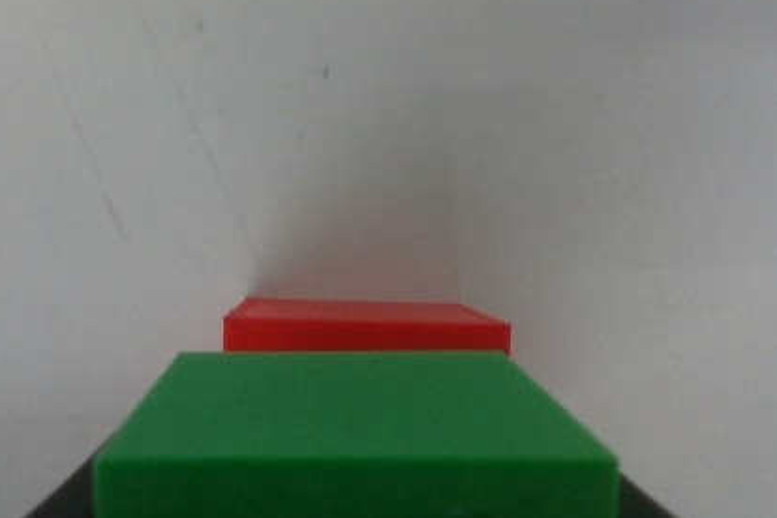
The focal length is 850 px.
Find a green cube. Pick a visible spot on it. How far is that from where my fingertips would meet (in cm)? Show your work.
Where the fingertips would meet: pixel (340, 506), depth ≈ 11.9 cm
Green cube: pixel (359, 490), depth ≈ 9.0 cm
Ahead = object depth - fingertip depth = 9.0 - 11.9 = -2.9 cm
Right of the fingertips ≈ 0.0 cm
Down from the fingertips ≈ -0.9 cm
Total distance = √(ahead² + right² + down²) = √((-2.9)² + 0.0² + (-0.9)²) = 3.0 cm
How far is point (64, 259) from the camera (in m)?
0.195
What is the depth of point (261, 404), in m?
0.111
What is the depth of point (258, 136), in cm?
19.4
